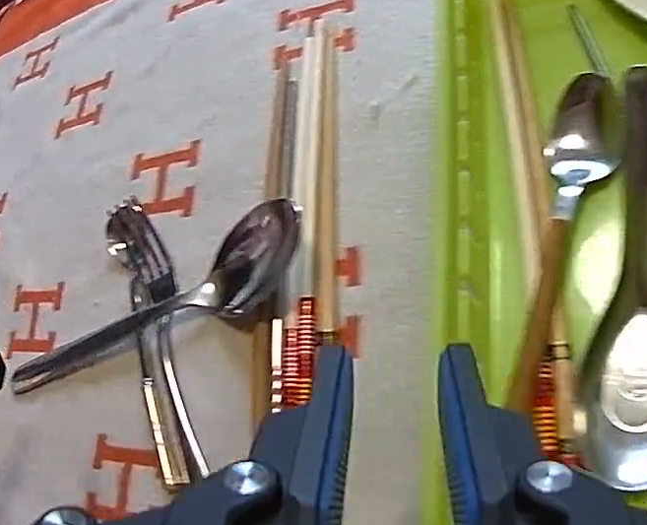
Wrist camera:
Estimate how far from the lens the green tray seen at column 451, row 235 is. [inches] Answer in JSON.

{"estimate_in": 6.9}

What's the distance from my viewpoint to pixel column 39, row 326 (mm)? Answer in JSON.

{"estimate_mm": 311}

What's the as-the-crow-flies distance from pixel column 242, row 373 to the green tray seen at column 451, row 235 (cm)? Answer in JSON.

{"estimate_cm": 11.0}

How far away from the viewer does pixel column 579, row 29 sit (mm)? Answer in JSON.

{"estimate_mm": 225}

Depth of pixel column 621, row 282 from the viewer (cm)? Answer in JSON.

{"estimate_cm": 17.4}

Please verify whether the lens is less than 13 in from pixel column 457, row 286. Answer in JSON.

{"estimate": true}

